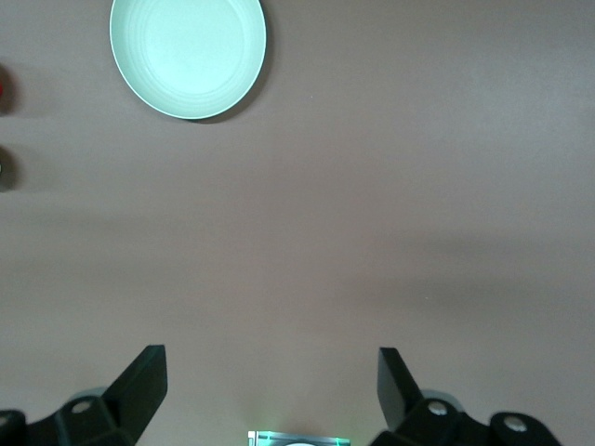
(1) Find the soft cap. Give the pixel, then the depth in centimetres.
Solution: No soft cap in view, so I can't say.
